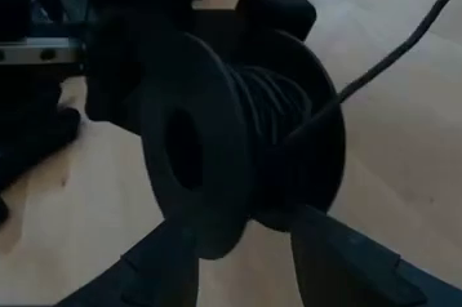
> Up or down relative to the camera picture to get the arm pointing at the small black spool? Use a full sentence.
Seen from the hand camera, aiming at the small black spool calls for a shift up.
> What's the depth to the small black spool? (in centimetres) Use a full sentence.
The small black spool lies at roughly 12.1 cm from the camera.
> Quick one: lateral offset from the jaws to the small black spool? (in centimetres) Use a full sentence.
Taken left-right from the claw, the small black spool is located 1.0 cm left.
